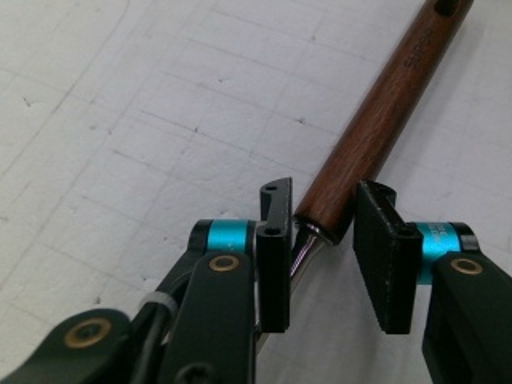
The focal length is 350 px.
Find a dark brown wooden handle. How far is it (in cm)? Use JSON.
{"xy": [356, 160], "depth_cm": 10.0}
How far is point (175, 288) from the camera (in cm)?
6.6
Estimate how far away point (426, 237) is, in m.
0.07
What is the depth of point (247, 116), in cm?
13.6
